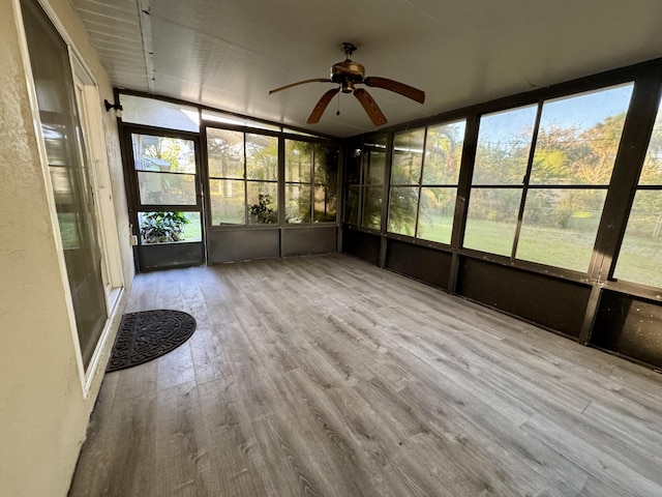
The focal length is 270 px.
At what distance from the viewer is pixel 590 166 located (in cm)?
249

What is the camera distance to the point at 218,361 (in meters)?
2.10

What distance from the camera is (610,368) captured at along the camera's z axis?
224 centimetres

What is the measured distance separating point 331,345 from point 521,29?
2.76m

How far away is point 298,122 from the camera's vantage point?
4750 millimetres

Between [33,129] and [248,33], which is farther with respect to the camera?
[248,33]

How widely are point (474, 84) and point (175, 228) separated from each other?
456cm

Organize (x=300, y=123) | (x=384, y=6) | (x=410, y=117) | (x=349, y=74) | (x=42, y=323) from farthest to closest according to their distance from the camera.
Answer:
(x=300, y=123), (x=410, y=117), (x=349, y=74), (x=384, y=6), (x=42, y=323)

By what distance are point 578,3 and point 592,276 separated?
2.17m

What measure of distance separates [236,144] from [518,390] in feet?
16.0

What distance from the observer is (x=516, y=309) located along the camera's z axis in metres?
3.10

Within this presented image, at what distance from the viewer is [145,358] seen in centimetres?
210

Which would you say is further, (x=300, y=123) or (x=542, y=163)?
(x=300, y=123)

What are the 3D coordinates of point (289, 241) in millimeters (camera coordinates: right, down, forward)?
(-847, -136, 5430)

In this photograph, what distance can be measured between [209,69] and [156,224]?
2.50m

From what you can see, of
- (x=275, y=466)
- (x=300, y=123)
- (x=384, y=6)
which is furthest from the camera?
(x=300, y=123)

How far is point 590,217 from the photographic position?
2.53 m

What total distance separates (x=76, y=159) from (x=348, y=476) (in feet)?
8.67

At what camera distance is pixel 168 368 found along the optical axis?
2018mm

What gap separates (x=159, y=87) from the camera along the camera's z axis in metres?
3.60

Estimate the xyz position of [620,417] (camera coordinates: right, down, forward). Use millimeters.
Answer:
(1853, 1084, 1721)

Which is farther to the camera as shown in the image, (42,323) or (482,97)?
(482,97)

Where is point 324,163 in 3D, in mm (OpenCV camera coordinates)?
(-139, -1764, 5551)
